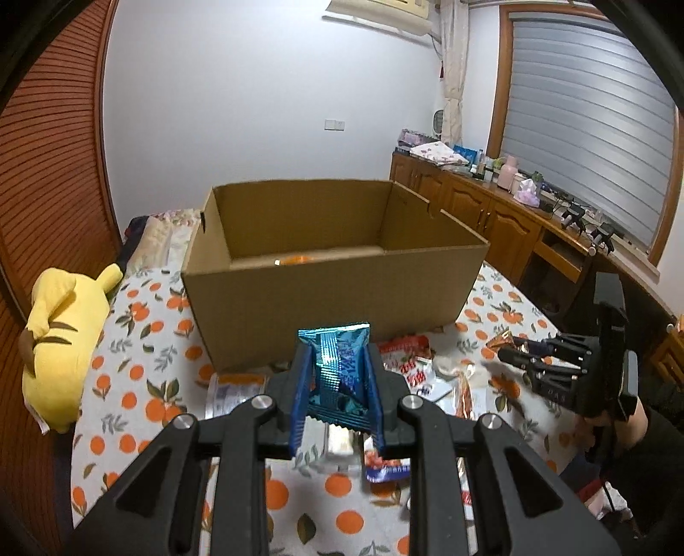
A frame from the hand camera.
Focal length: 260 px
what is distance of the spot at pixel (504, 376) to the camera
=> 0.26 metres
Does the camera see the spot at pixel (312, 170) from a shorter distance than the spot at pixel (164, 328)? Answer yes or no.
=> No
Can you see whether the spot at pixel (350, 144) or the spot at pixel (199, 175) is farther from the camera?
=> The spot at pixel (350, 144)
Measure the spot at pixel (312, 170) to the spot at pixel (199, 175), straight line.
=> 0.95 metres
